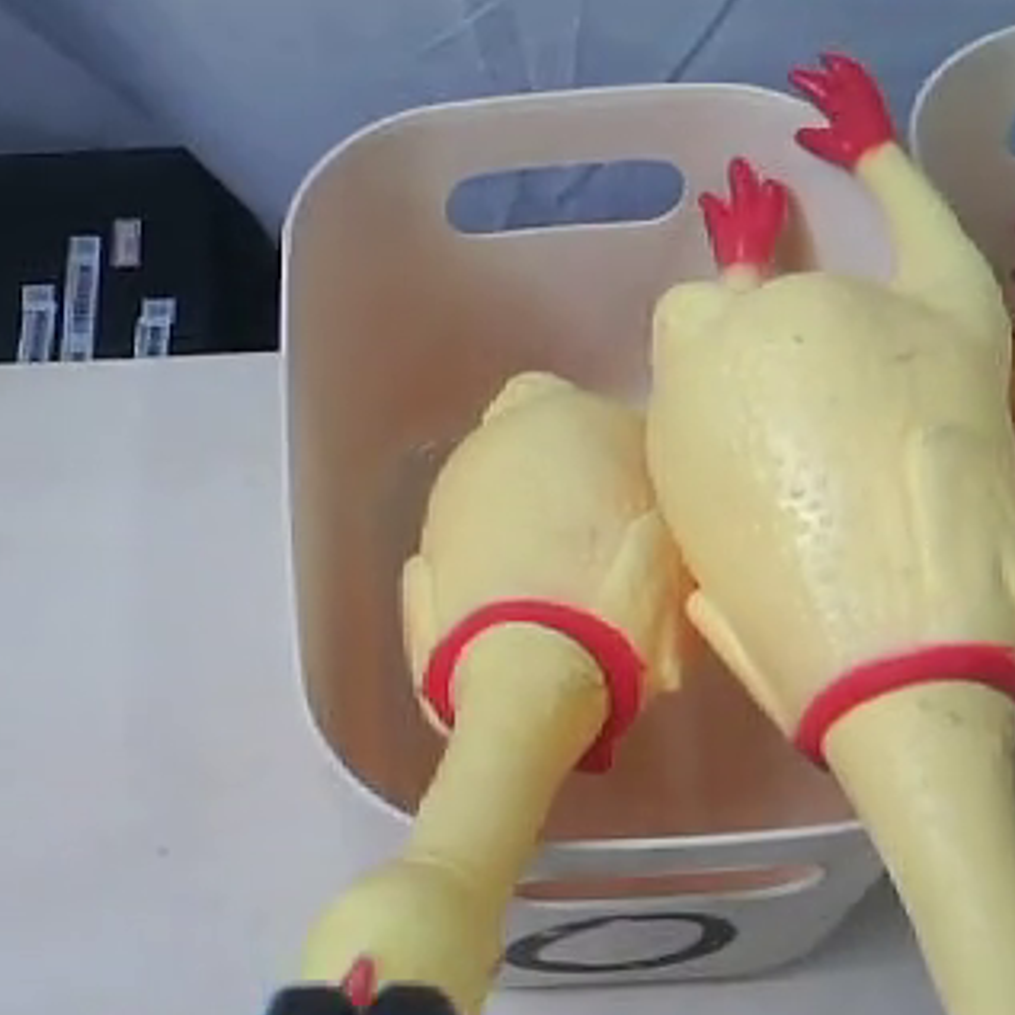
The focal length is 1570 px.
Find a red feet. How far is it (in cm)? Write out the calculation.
Position in the image: (747, 219)
Edges: (701, 206), (782, 226)
Apparent span = √((782 - 701)² + (226 - 206)²) = 83 px
Real span ≈ 2.6 cm
Distance from the camera = focal length · real span / apparent span = 1570 · 2.6 / 83 = 49.2 cm
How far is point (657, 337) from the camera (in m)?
0.406
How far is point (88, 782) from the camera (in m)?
0.542
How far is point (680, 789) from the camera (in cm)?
52.2
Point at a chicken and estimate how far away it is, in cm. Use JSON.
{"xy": [846, 507], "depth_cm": 35.6}
